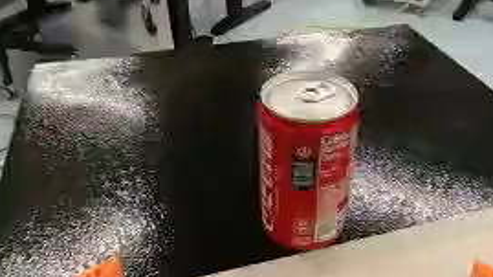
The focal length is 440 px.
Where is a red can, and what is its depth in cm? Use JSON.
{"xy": [306, 110], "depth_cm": 23.2}
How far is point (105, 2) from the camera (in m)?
2.816
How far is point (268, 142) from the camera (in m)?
0.245
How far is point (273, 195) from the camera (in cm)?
26.6
